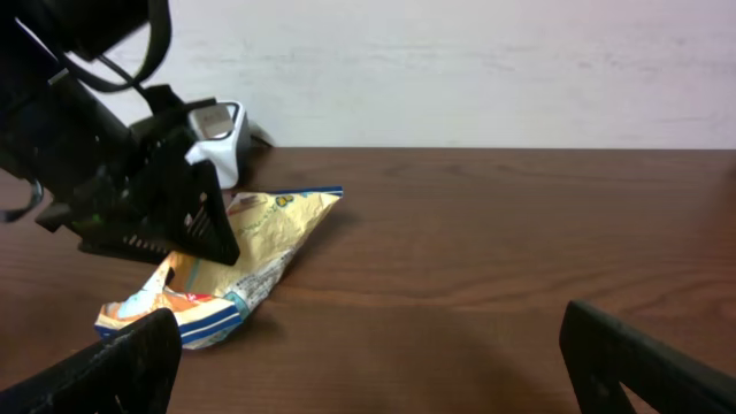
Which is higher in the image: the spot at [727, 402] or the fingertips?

the fingertips

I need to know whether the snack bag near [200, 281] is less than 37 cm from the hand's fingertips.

yes

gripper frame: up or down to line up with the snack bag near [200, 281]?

down

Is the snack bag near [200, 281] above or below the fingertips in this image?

above

